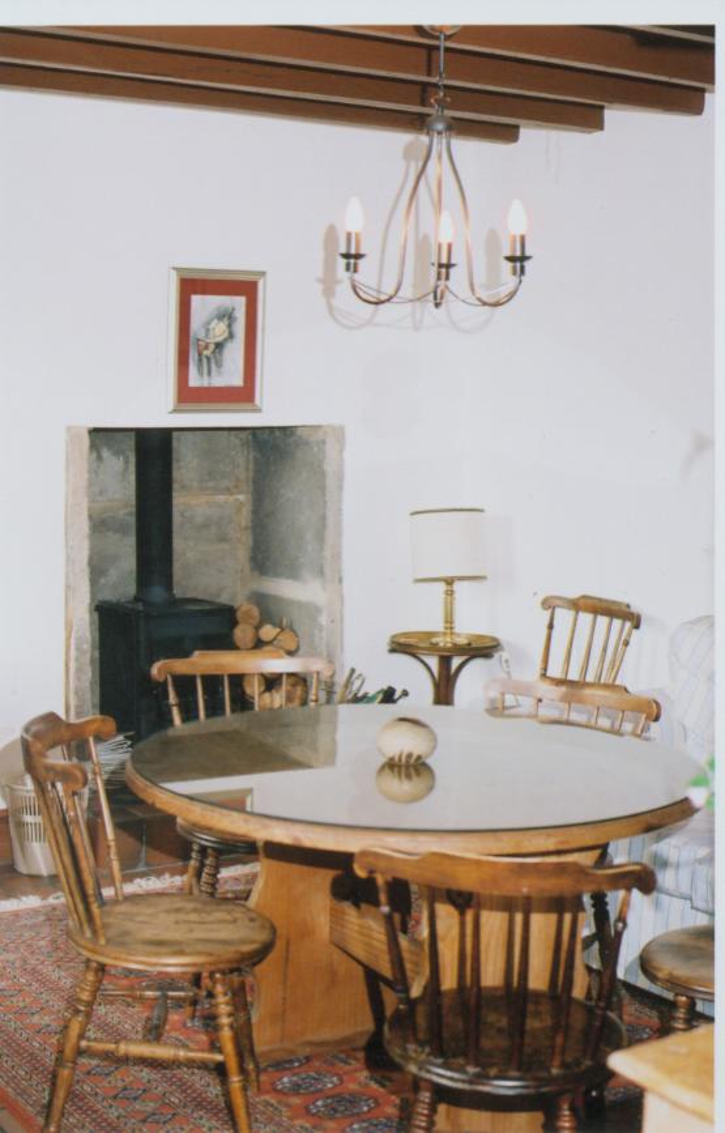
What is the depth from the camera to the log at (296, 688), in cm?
647.3
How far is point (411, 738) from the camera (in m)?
3.48
